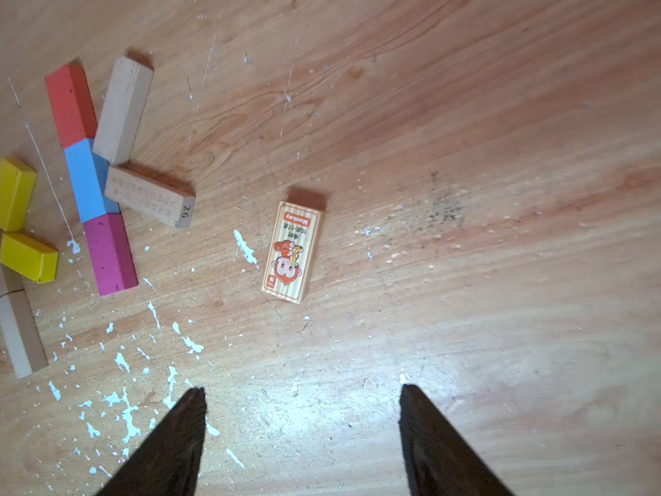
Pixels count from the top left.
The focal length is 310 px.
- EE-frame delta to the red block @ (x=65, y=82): 20.4 cm left, 7.5 cm up, 21.9 cm forward
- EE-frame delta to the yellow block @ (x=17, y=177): 26.8 cm left, 0.1 cm up, 20.9 cm forward
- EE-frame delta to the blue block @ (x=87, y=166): 18.4 cm left, 1.7 cm up, 18.7 cm forward
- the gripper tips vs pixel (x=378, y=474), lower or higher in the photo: higher
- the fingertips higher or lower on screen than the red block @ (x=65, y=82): lower
